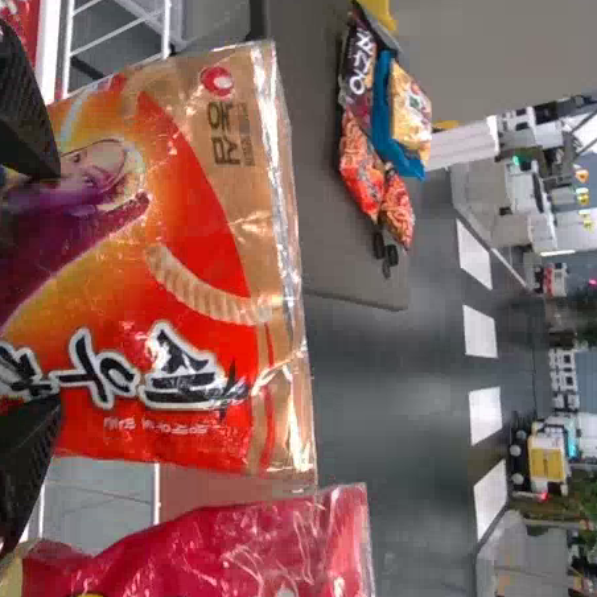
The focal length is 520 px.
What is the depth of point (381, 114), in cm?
120.8
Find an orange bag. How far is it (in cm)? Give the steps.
Location: (205, 196)
Edge pixels: (71, 98), (71, 453)
Apparent size = 453 − 98 = 355 px
Physical size ≈ 11.7 cm
Distance from the camera = focal length × physical size ÷ apparent size = 520 × 11.7 ÷ 355 = 17.1 cm
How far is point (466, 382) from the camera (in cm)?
503.5
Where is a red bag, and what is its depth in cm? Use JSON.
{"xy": [251, 554], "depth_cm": 17.2}
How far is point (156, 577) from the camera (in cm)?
16.8
